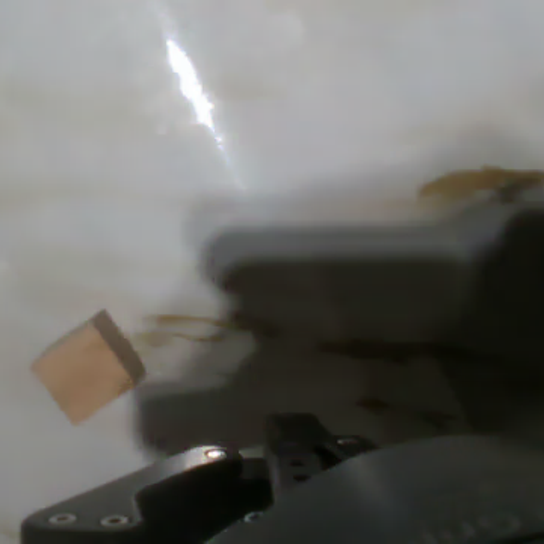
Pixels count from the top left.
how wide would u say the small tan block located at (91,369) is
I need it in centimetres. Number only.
4
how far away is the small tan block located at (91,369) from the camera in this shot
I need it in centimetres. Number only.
29
